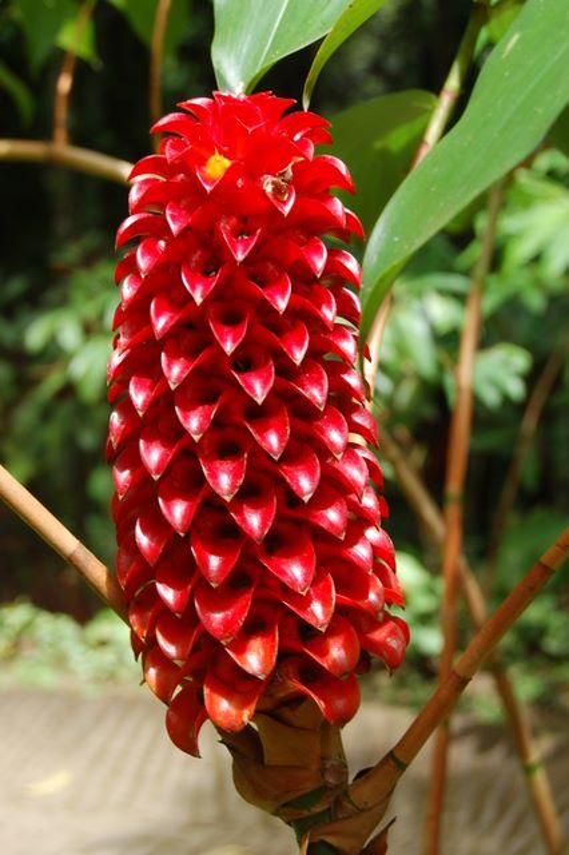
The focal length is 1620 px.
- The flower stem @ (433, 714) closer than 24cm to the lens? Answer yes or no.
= no
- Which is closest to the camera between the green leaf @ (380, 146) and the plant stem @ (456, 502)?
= green leaf
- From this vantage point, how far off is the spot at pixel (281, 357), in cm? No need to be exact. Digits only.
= 52
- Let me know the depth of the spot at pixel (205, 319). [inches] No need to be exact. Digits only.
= 20
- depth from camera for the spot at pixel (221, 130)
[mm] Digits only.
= 516
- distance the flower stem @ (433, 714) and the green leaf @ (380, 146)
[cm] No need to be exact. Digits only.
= 28
